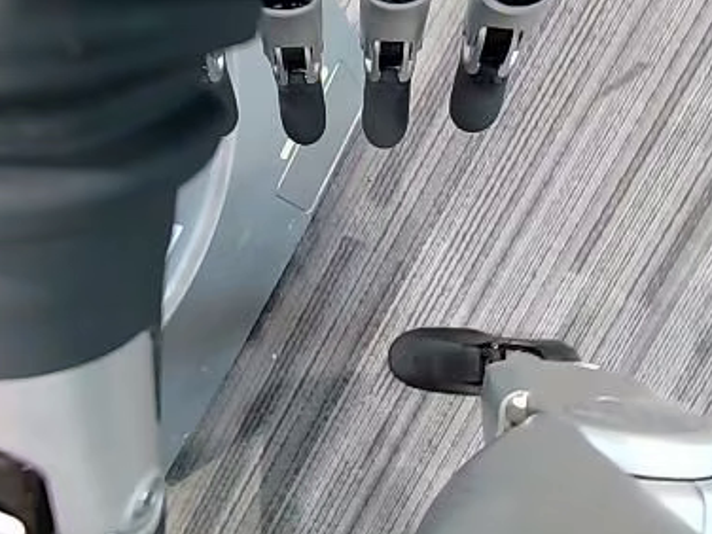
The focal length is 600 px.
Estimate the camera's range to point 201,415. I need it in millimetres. 666
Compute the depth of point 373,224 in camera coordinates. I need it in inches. 25.0
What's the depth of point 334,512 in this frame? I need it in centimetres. 61.7
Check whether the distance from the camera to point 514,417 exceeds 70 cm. no
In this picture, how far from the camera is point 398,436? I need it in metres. 0.608
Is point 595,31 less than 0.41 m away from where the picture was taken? no
